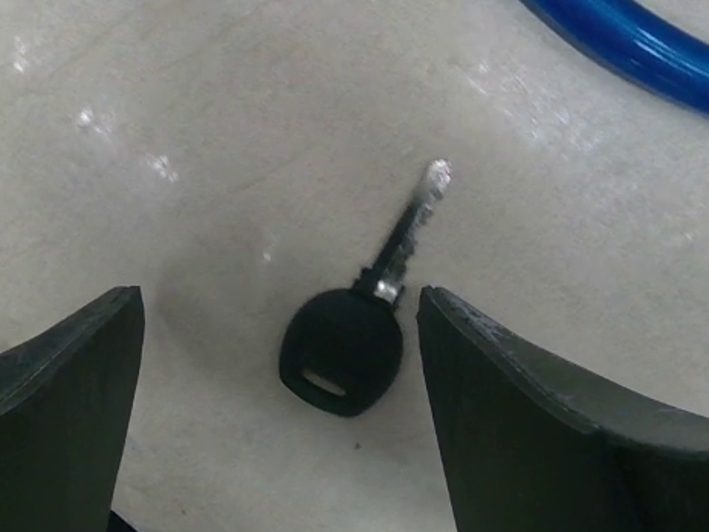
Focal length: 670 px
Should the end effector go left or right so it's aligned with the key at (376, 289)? right
